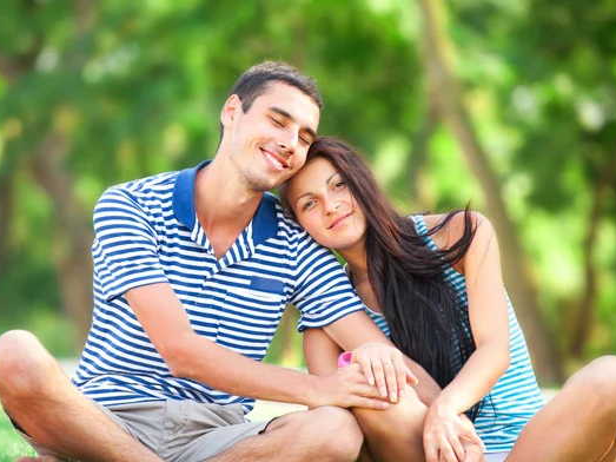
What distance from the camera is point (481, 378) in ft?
13.2

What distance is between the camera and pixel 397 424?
3.90 metres

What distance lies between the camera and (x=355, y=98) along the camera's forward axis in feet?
60.5

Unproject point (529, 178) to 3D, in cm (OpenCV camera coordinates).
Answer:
(377, -89, 1903)

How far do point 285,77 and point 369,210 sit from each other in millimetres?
633

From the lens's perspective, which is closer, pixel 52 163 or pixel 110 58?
pixel 110 58

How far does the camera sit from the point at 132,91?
54.3ft

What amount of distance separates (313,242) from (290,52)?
12764 millimetres

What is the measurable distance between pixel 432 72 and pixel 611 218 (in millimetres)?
11115

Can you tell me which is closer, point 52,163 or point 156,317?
point 156,317

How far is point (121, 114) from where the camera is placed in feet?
53.6

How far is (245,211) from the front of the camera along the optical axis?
14.3 ft

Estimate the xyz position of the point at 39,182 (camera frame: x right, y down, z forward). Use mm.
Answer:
(-5340, -972, 22173)

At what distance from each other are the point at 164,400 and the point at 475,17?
15030 millimetres

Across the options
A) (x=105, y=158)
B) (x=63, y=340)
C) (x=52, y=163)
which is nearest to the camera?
(x=105, y=158)

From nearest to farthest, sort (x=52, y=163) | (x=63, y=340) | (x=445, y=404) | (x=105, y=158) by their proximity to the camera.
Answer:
(x=445, y=404)
(x=105, y=158)
(x=52, y=163)
(x=63, y=340)

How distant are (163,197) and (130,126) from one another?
11.8 m

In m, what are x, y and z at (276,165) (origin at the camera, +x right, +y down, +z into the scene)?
(-0.12, -0.25, 4.30)

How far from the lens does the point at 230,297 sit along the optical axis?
4.23 m

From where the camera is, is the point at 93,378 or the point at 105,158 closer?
the point at 93,378

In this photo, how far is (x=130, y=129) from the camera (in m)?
15.8

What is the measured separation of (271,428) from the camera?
3953 millimetres

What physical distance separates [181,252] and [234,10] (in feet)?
40.6
